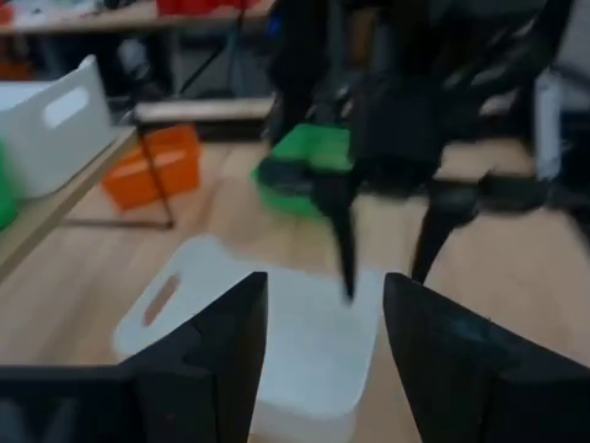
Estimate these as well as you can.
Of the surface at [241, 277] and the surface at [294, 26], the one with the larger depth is the surface at [294, 26].
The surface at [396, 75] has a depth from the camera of twenty-four centimetres.
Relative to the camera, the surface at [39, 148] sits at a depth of thirty-two centimetres.
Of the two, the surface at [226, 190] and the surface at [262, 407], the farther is the surface at [226, 190].
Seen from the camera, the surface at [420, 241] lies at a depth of twenty-six centimetres.
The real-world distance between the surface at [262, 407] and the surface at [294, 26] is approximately fifty centimetres.
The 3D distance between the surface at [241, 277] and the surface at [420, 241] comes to twenty-five centimetres.
